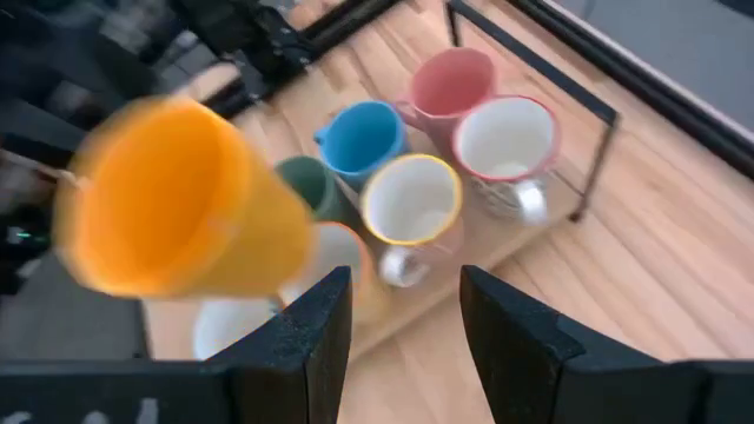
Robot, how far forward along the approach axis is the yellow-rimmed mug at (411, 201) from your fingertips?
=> Approximately 0.251 m.
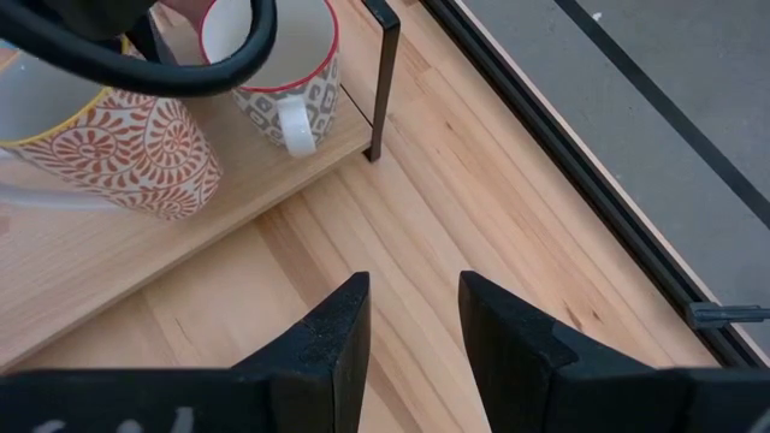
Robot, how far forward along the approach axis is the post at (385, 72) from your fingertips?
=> Approximately 0.169 m.
